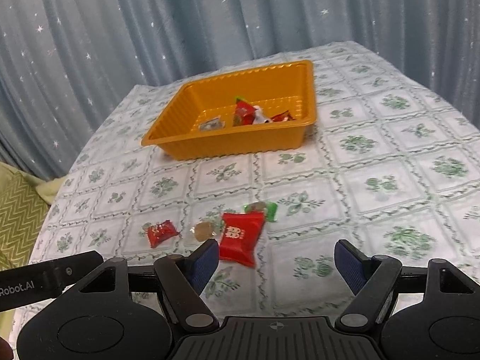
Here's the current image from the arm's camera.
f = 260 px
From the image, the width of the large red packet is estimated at 1.5 in.
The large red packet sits 10.2 in from the camera.
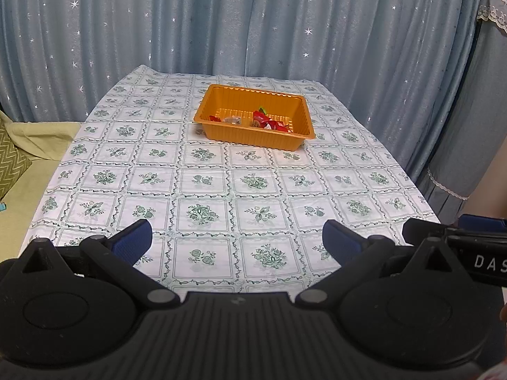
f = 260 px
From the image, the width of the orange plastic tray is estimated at 10.8 in.
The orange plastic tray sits 23.6 in from the camera.
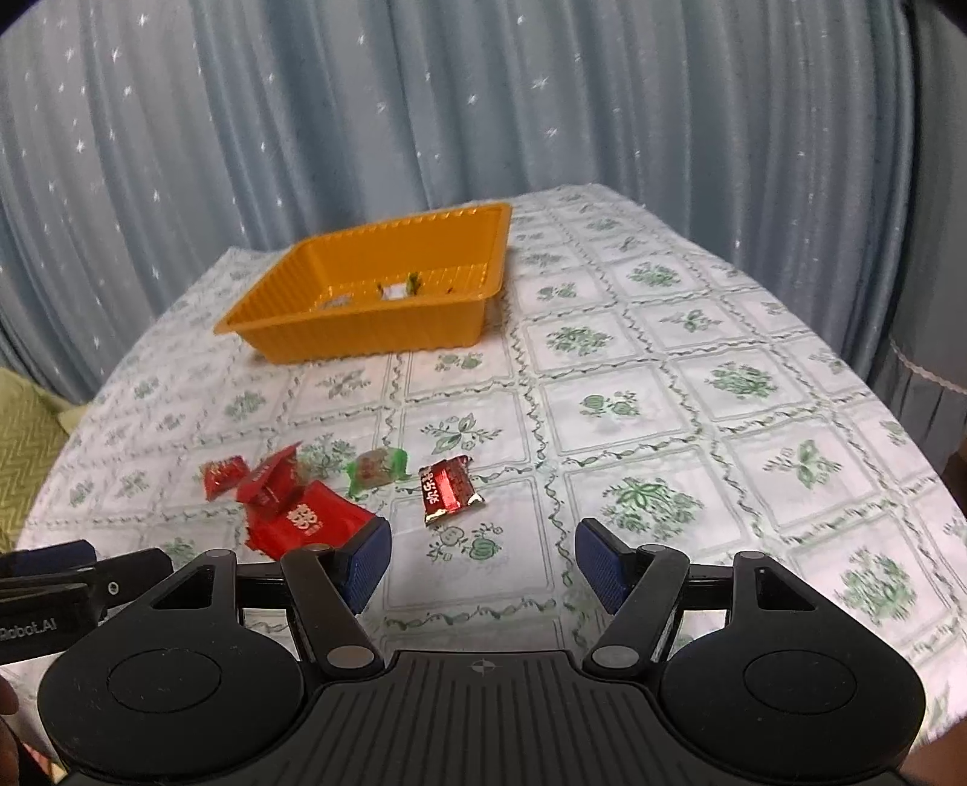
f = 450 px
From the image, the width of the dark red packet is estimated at 1.1 in.
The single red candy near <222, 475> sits 11.3 in from the camera.
